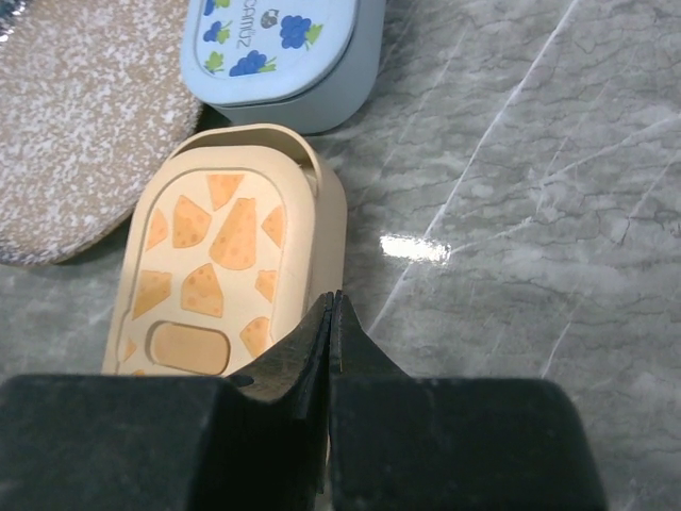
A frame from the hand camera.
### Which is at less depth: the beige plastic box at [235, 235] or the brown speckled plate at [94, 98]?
Should be the beige plastic box.

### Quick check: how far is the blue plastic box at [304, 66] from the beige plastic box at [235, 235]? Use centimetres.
Looks like 8.4 cm.

